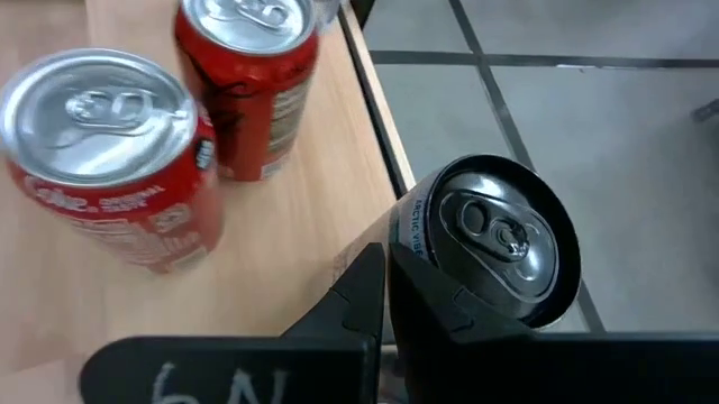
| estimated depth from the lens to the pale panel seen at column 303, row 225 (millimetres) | 254 |
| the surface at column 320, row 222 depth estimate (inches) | 10.1 |
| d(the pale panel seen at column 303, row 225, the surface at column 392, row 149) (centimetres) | 11.5 |
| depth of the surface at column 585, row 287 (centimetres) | 139.4 |
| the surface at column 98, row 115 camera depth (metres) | 0.115 |
